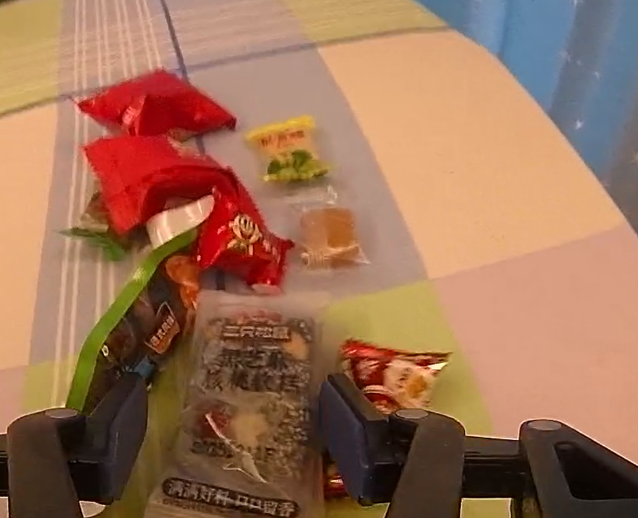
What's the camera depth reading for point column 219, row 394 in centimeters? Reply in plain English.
The distance from the camera to point column 219, row 394 is 16.8 cm.

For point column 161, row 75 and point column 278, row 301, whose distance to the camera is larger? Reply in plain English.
Of point column 161, row 75 and point column 278, row 301, the more distant from the viewpoint is point column 161, row 75.

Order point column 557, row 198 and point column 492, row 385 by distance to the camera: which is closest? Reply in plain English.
Checking point column 557, row 198 against point column 492, row 385, the one with less depth is point column 492, row 385.

